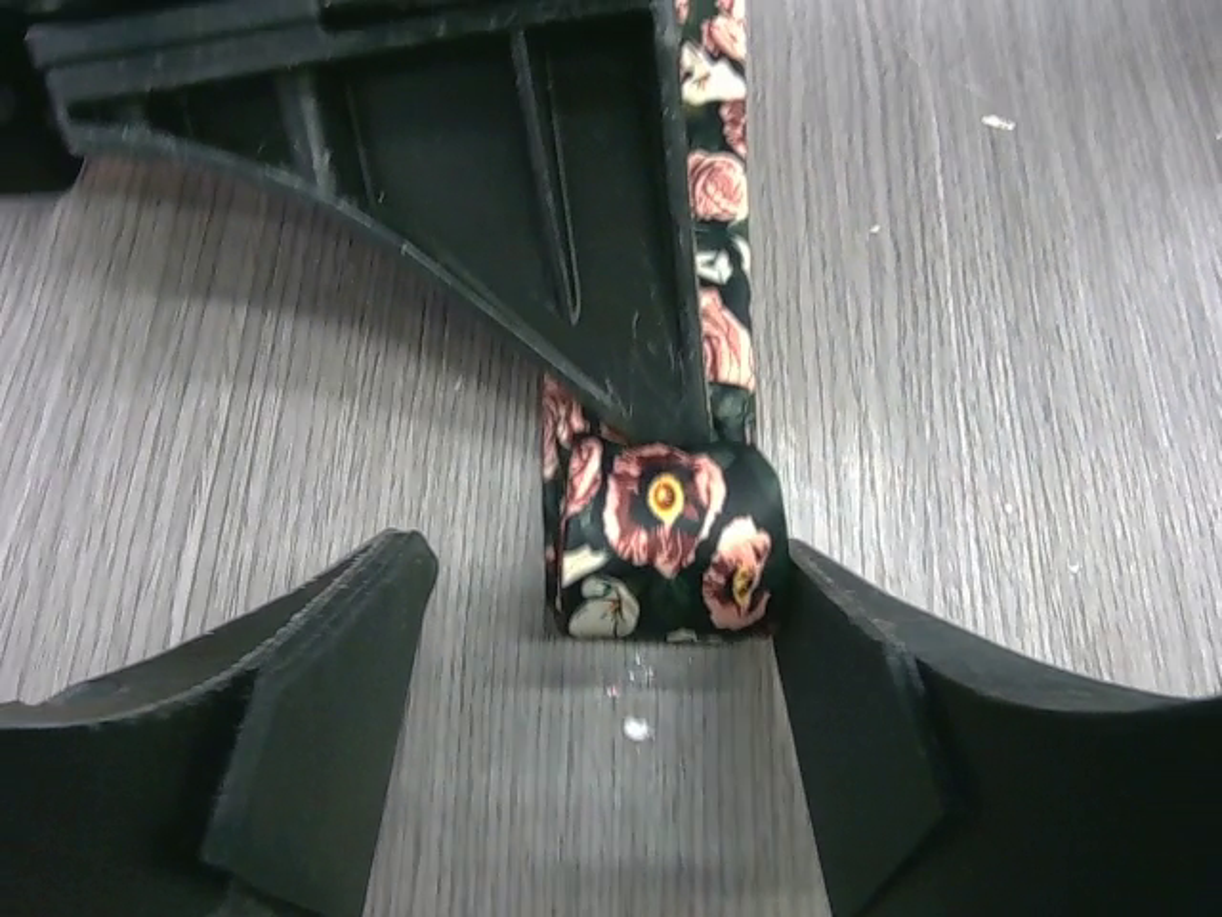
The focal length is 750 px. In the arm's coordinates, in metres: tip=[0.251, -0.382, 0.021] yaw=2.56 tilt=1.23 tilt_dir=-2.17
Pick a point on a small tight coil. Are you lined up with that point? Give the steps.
Small tight coil: pixel (665, 535)
Spot straight below the gripper: (595, 554)
Offset right in the picture ~ 0.010 m
Offset up in the picture ~ -0.003 m
Picture right, in the arm's axes = (cos(yaw), sin(yaw)) = (cos(2.56), sin(2.56)) = (-0.836, 0.549)
Picture up, in the arm's axes = (-sin(yaw), cos(yaw)) = (-0.549, -0.836)
Move = offset right * picture right + offset up * picture up = 0.010 * (-0.836, 0.549) + (-0.003) * (-0.549, -0.836) = (-0.007, 0.008) m
Target = tip + move = (0.251, -0.382) + (-0.007, 0.008) = (0.244, -0.374) m
Distance to move = sqrt((-0.007)**2 + 0.008**2) = 0.011 m
Lined up (within 0.02 m)? 0.011 < 0.02, so yes
